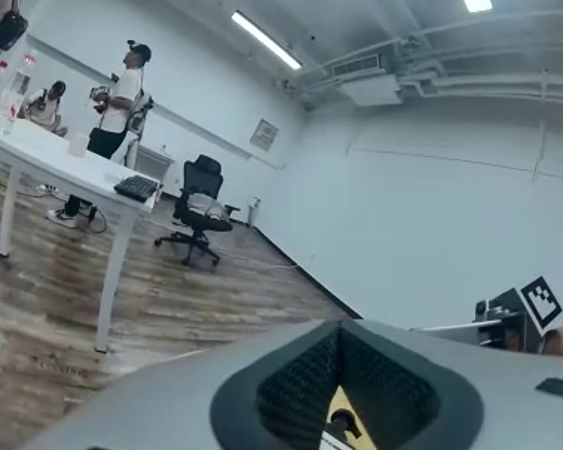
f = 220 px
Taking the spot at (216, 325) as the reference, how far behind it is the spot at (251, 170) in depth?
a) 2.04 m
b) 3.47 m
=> b
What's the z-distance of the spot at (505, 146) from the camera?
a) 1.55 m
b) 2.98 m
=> a
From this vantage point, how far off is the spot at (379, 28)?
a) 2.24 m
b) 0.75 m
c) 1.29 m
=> a
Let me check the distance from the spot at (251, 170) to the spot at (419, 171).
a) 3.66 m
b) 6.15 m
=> a
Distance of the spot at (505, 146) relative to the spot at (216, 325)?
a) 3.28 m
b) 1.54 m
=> a
